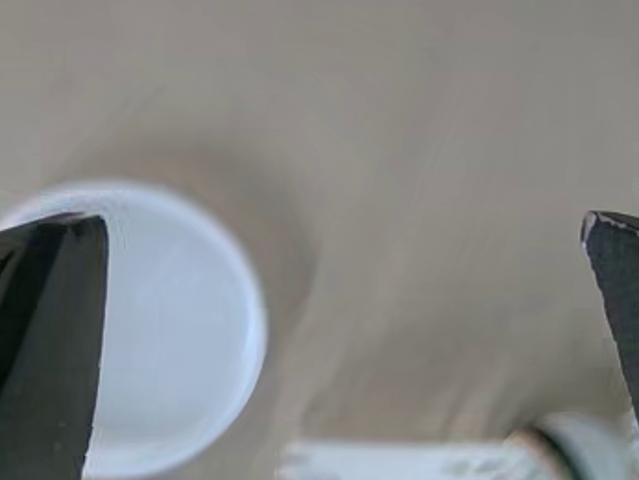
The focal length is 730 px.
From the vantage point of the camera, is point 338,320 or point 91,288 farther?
point 338,320

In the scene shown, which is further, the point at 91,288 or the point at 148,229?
the point at 148,229

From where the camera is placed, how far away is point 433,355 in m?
0.18

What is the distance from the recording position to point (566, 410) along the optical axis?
0.20 m

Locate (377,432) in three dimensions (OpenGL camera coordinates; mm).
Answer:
(14, -48, -189)

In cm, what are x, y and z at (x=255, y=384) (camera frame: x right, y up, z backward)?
(-1.6, -3.5, -18.0)

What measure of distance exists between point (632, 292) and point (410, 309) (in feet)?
0.29

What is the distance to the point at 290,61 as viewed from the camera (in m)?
0.16

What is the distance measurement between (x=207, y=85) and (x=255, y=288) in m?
0.05

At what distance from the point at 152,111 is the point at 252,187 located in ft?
0.09

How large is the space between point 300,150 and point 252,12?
0.03m

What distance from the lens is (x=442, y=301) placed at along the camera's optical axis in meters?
0.18

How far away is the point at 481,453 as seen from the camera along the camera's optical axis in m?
0.19

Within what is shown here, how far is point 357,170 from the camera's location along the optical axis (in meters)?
0.17

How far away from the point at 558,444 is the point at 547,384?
0.01 metres

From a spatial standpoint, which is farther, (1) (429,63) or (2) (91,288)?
(1) (429,63)

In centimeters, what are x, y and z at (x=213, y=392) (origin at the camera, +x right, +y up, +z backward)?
(-2.6, -3.6, -17.7)

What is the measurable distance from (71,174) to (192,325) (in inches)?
1.78

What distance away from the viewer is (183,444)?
0.18 meters

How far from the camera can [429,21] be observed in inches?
6.31

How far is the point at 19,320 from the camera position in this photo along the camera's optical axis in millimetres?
68
